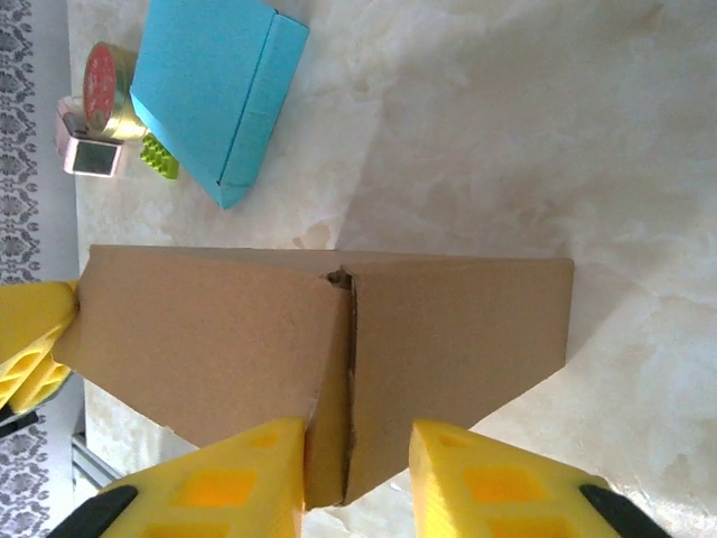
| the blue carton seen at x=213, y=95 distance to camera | 34.0 centimeters |
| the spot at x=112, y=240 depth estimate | 56.2 centimeters |
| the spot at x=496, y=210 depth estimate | 22.5 centimeters |
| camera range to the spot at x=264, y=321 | 10.5 centimeters |
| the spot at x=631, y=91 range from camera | 18.3 centimeters |
